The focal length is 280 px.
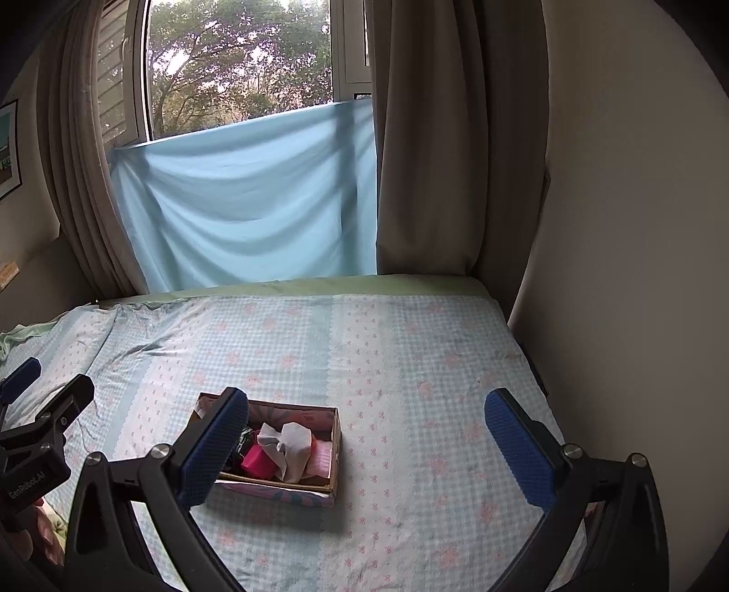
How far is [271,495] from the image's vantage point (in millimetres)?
429

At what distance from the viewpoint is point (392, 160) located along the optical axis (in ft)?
2.495

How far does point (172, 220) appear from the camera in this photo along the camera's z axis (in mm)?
1030

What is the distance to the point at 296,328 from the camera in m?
0.827

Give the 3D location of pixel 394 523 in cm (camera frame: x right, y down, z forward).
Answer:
(5.5, 39.9, 41.6)

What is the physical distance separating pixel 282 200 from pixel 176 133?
607 millimetres

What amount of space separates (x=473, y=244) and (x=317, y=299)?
570 millimetres

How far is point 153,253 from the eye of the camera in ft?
3.711

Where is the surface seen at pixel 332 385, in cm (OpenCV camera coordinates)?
(-8.0, 18.1, 67.3)

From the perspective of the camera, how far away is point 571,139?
1.729 feet

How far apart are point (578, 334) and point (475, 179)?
57.1 centimetres

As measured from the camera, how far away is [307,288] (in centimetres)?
97.9

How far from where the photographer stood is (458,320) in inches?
32.28

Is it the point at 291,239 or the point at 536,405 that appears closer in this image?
the point at 536,405

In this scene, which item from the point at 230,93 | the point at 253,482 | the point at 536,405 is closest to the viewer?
the point at 253,482

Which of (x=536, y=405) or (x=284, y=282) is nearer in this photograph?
(x=536, y=405)

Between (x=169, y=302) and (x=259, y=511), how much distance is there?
0.897 meters

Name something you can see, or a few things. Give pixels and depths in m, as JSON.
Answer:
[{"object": "box", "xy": [335, 455], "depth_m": 0.451}]
